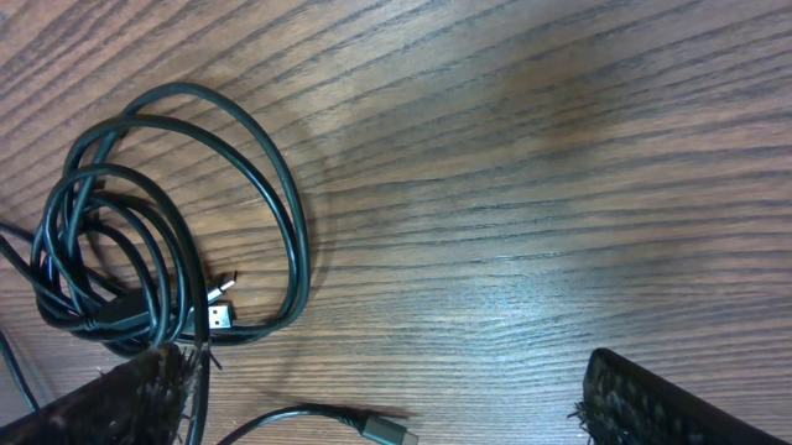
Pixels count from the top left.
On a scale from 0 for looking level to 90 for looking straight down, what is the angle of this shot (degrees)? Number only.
61
